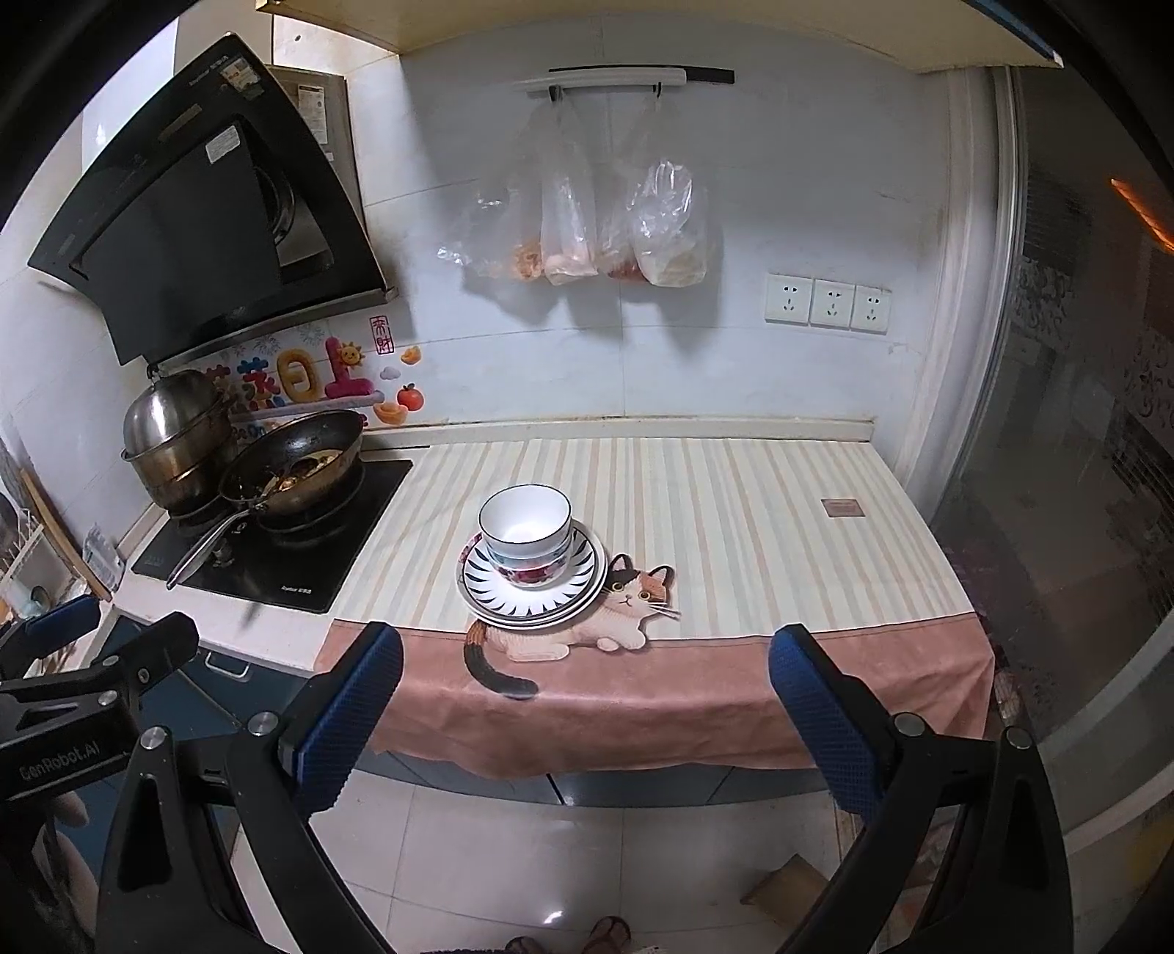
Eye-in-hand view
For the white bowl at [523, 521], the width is 114 millimeters.
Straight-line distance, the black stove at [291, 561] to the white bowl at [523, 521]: 456 millimeters.
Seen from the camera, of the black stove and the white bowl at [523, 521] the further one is the black stove.
